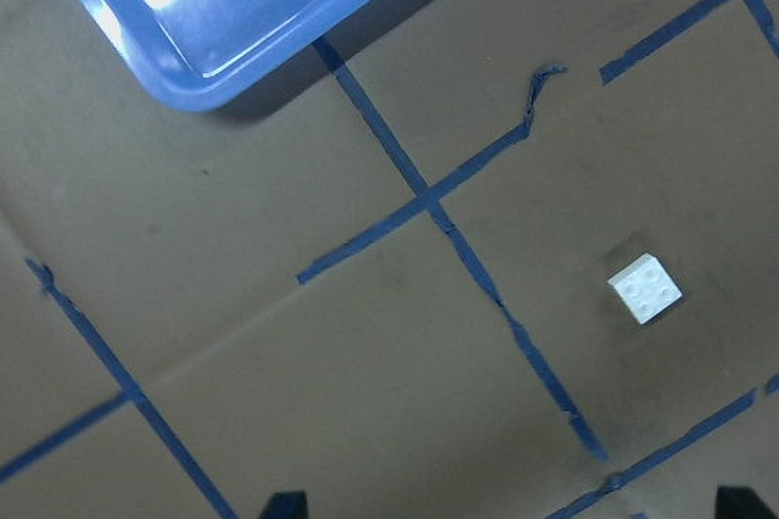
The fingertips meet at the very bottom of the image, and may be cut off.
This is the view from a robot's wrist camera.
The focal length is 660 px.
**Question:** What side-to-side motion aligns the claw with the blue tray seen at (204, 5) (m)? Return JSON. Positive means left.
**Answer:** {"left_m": 0.173}

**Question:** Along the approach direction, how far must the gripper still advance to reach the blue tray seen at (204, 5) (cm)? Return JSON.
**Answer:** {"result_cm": 27.8}

